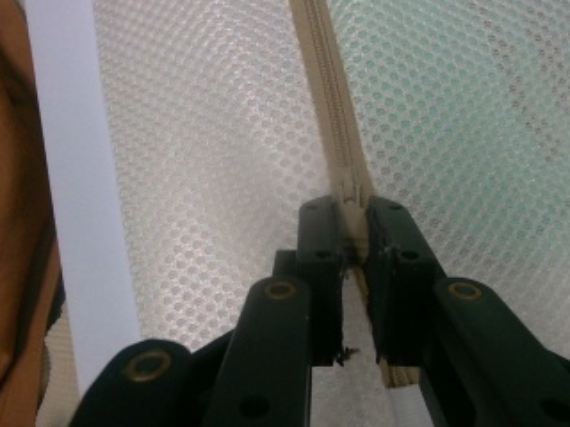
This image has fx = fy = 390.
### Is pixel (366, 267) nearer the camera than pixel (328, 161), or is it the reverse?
pixel (366, 267)

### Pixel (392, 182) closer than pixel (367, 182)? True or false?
false

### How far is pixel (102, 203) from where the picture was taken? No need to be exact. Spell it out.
fifteen centimetres

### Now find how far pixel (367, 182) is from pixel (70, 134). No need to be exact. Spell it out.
eleven centimetres

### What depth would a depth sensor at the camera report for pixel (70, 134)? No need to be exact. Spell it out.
fifteen centimetres

